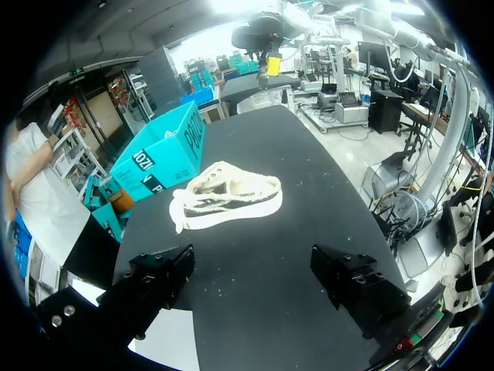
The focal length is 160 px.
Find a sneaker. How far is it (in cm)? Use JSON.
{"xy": [227, 192], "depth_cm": 29.9}
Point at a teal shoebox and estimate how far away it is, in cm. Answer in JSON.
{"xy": [164, 156], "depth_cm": 39.9}
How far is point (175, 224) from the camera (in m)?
0.374
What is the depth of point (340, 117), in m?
1.683
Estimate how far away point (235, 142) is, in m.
0.565
